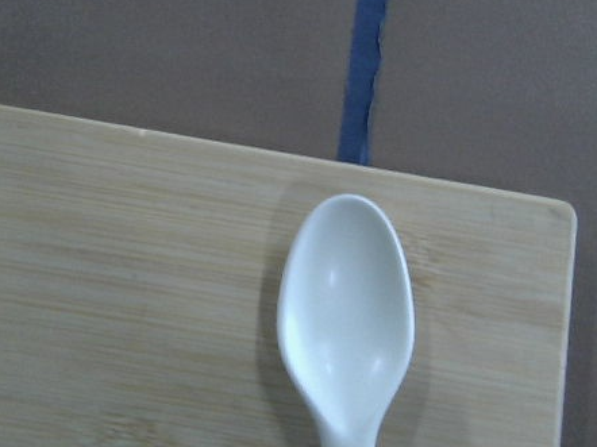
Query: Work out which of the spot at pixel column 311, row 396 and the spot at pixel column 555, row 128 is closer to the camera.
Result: In the comparison between the spot at pixel column 311, row 396 and the spot at pixel column 555, row 128, the closer to the camera is the spot at pixel column 311, row 396.
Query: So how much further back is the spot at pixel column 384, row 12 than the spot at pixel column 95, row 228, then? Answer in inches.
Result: Relative to the camera, the spot at pixel column 384, row 12 is deeper than the spot at pixel column 95, row 228 by 1.0 inches.
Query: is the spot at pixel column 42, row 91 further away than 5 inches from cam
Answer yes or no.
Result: yes
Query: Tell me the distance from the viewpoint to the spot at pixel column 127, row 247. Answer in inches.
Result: The spot at pixel column 127, row 247 sits 6.5 inches from the camera.
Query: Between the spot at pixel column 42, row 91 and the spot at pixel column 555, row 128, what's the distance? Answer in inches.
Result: Taking depth into account, the spot at pixel column 42, row 91 and the spot at pixel column 555, row 128 are 6.1 inches apart.
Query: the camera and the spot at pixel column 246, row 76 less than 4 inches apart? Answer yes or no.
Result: no
